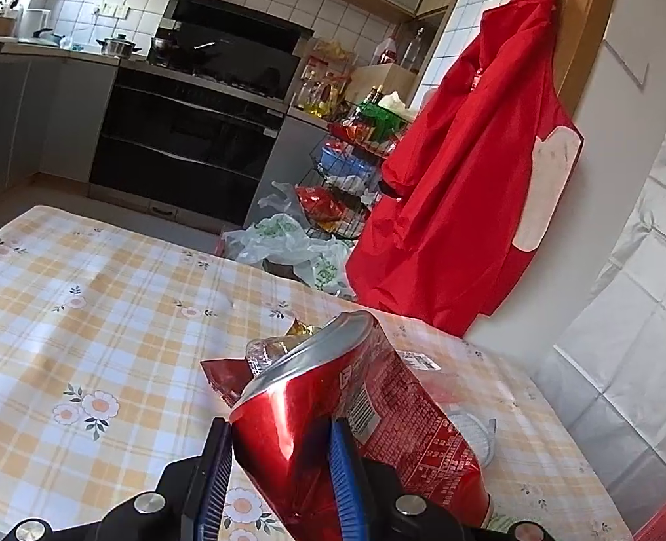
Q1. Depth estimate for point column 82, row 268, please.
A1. 0.51 m

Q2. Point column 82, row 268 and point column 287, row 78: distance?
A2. 2.09 m

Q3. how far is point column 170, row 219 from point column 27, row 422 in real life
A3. 1.89 m

